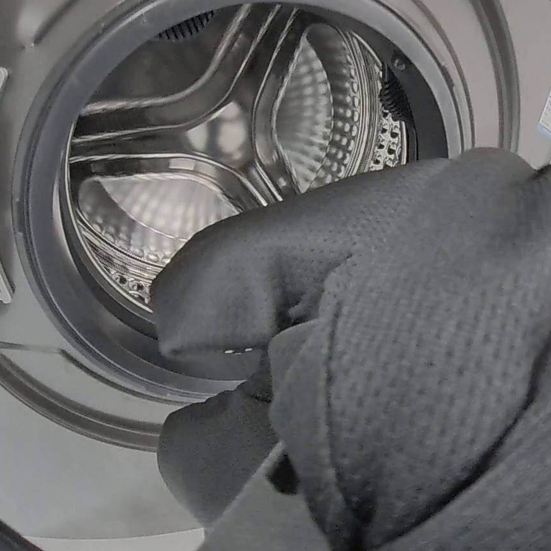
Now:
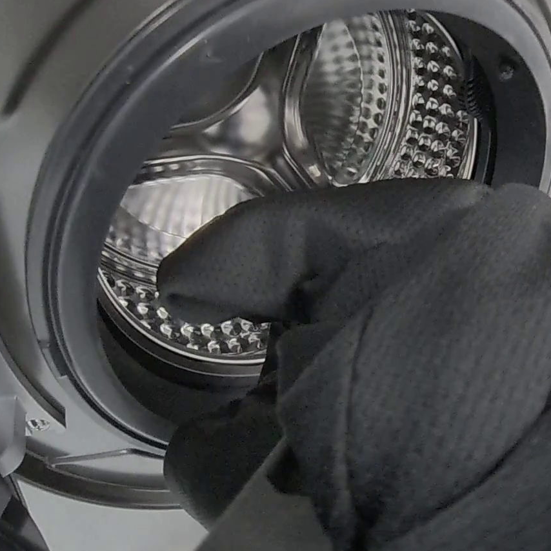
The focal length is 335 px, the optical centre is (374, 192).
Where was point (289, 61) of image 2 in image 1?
[261, 83]
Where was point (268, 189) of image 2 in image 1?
[244, 200]
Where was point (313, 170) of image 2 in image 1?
[284, 183]
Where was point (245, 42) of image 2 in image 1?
[166, 16]
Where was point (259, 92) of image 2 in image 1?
[235, 106]
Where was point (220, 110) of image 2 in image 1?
[201, 116]
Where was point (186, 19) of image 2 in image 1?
[135, 1]
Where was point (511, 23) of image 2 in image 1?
[384, 21]
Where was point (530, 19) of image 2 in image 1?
[401, 15]
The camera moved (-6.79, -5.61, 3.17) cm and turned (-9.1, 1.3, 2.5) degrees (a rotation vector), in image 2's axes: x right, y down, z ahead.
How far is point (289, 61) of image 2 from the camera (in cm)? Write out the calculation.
In image 1: (261, 83)
Lens distortion: too large to triangulate
Depth by eye ~ 35.7 cm
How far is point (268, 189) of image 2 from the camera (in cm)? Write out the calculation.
In image 1: (244, 200)
Lens distortion: too large to triangulate
Depth by eye ~ 42.9 cm
